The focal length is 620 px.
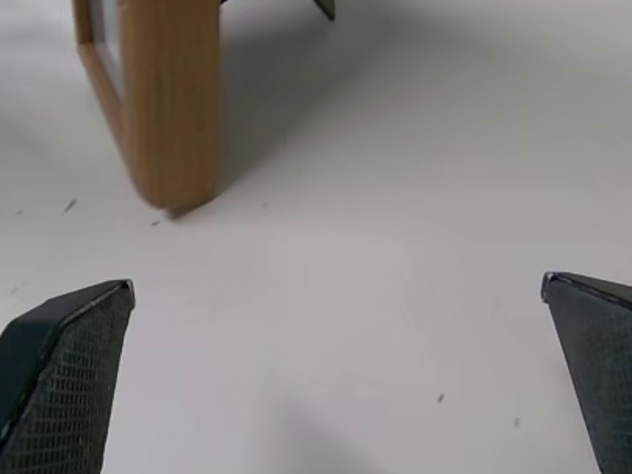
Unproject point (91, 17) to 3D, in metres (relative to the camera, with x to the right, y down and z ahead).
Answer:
(-0.089, -0.087, 0.239)

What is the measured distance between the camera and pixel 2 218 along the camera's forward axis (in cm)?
22.7

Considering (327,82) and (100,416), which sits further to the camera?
(327,82)

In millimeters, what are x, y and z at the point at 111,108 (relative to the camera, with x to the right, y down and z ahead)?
(-74, -46, 219)

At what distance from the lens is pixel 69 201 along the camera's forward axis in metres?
0.225

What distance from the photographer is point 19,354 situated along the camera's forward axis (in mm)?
67

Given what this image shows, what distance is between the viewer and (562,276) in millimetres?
102

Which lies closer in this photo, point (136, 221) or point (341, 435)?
point (341, 435)

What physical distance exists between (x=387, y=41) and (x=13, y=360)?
0.199 m

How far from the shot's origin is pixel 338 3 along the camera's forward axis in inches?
10.01

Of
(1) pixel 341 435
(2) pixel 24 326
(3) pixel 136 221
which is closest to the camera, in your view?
(2) pixel 24 326

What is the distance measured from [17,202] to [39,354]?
18.6 cm

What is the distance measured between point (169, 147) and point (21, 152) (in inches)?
3.92

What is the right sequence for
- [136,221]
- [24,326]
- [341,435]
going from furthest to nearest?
1. [136,221]
2. [341,435]
3. [24,326]

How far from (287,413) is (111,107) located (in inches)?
5.22

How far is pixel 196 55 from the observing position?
175 mm

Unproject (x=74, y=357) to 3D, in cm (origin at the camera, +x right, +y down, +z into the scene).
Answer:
(-3.0, 1.5, 7.4)

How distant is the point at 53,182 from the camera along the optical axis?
0.233m

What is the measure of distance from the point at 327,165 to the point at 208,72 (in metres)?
0.050

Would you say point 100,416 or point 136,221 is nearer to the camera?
point 100,416

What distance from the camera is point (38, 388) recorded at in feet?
0.207

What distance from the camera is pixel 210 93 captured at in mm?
183

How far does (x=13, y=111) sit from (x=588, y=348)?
0.859ft
